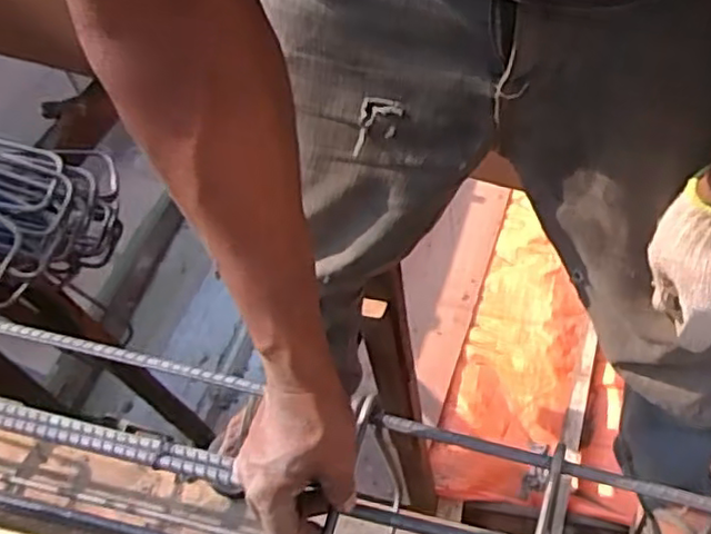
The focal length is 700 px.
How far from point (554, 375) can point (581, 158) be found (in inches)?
68.15

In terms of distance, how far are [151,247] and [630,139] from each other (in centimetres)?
224.2

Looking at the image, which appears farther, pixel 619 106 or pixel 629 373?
pixel 629 373

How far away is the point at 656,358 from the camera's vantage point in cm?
58.9

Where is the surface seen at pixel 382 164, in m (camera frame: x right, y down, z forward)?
(0.024, -0.081, 0.570)

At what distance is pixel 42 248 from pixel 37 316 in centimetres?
34.0

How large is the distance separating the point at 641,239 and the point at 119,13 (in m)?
0.384

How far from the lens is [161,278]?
8.253 ft

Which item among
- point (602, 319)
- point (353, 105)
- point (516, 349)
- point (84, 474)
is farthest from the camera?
point (516, 349)

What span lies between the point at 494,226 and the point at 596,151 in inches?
77.11

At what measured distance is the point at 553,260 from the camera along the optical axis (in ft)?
7.810

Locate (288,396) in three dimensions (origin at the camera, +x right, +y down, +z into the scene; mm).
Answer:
(-40, 83, 457)

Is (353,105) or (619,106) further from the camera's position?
(353,105)

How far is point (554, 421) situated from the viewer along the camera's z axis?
2.067 metres

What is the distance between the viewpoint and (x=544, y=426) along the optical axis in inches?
81.18

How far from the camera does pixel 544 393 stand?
210.7cm

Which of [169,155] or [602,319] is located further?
[602,319]

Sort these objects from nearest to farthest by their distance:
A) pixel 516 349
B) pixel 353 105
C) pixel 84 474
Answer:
pixel 353 105
pixel 84 474
pixel 516 349

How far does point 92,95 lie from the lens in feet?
4.762

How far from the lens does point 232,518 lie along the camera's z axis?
0.952 metres

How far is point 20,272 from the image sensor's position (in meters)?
1.072

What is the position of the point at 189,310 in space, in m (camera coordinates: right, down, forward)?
(-0.543, 0.154, 2.499)

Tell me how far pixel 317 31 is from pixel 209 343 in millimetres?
2001
